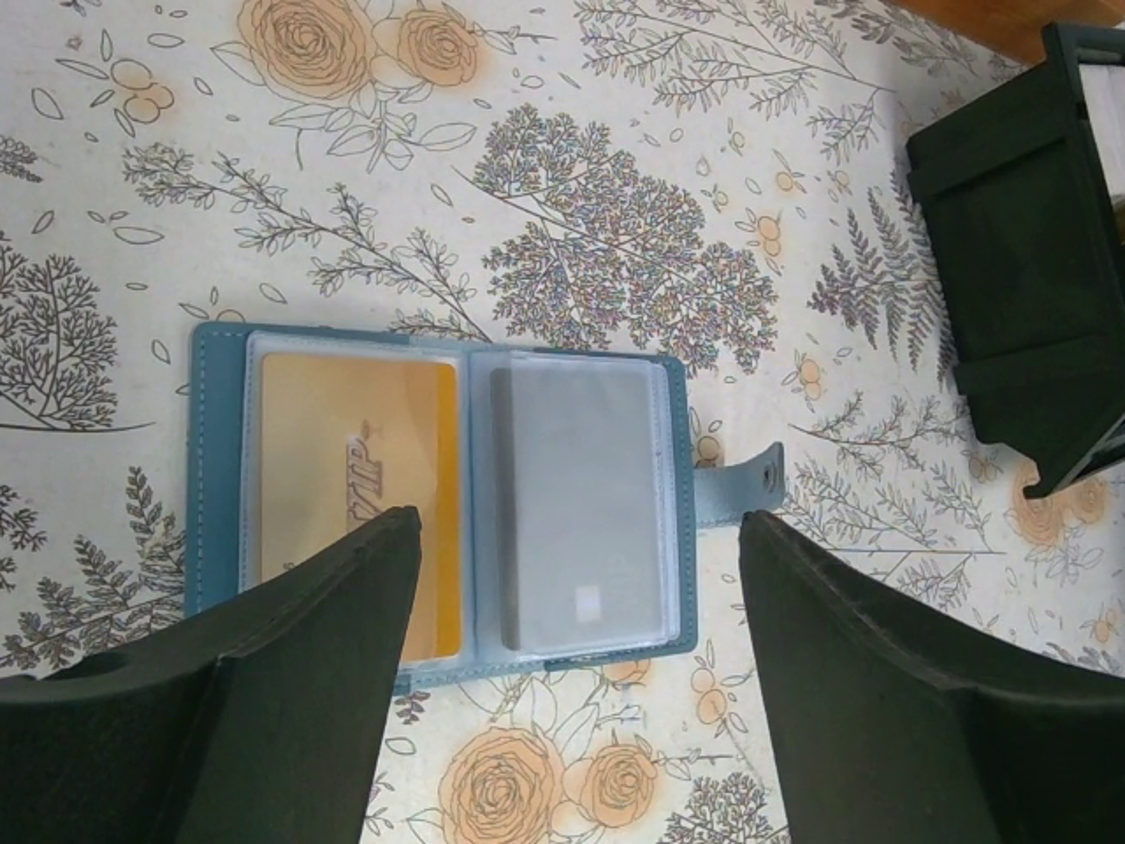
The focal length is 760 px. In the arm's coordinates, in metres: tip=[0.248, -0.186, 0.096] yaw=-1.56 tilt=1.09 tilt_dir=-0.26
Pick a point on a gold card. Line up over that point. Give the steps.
Gold card: pixel (357, 435)
Going straight down, the gripper lands at: (458, 531)
Offset right in the image ~ -0.031 m
Offset up in the image ~ 0.026 m
Image right, in the arm's axes = (cos(yaw), sin(yaw)) = (cos(-1.56), sin(-1.56)) = (0.011, -1.000)
Image up, in the arm's axes = (-sin(yaw), cos(yaw)) = (1.000, 0.011)
Move = offset right * image right + offset up * image up = -0.031 * (0.011, -1.000) + 0.026 * (1.000, 0.011) = (0.026, 0.031) m
Target = tip + move = (0.248, -0.186) + (0.026, 0.031) = (0.274, -0.155) m
Length of the move = sqrt(0.026**2 + 0.031**2) = 0.040 m
Already lined up (within 0.02 m)? 0.040 >= 0.02, so no
